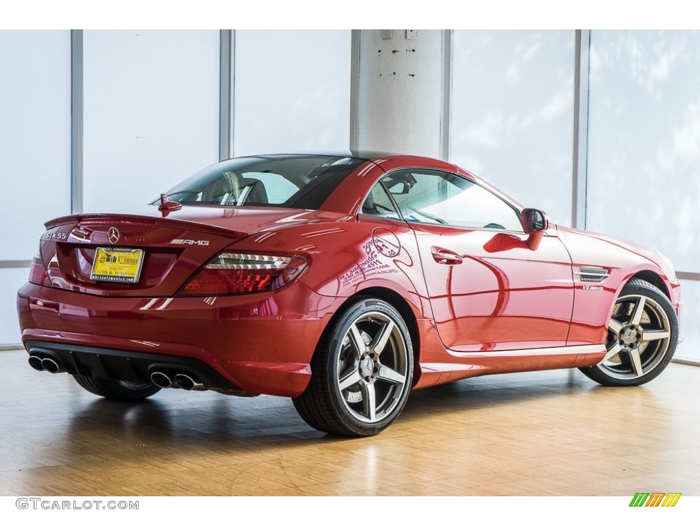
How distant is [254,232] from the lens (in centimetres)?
467

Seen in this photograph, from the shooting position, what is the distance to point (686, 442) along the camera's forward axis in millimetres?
5320

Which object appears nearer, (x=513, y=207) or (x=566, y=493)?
(x=566, y=493)

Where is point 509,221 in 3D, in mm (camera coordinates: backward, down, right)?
(-6117, -245, 944)

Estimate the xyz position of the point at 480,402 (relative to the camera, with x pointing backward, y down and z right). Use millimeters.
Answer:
(-6484, 876, 820)

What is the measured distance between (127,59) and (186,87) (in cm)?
71

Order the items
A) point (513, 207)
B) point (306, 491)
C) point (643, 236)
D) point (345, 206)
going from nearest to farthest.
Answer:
point (306, 491), point (345, 206), point (513, 207), point (643, 236)

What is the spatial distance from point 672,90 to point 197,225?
6.18 m

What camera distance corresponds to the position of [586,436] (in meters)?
5.41

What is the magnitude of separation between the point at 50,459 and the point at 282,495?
3.99 ft

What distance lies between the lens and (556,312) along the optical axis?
244 inches

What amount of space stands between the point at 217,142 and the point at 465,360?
5612 millimetres

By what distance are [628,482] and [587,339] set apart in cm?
215

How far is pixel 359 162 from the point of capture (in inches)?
219

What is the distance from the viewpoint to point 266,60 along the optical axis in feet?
35.4

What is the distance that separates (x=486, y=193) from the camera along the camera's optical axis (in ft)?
20.0

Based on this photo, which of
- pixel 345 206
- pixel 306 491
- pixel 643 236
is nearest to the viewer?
pixel 306 491

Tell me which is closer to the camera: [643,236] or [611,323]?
[611,323]

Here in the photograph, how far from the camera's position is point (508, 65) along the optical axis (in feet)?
35.8

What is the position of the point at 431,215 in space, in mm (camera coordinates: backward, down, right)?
(-5637, -255, 441)

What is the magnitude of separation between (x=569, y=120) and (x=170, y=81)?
4.06 metres

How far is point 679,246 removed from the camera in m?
9.46

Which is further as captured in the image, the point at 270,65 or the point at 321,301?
the point at 270,65
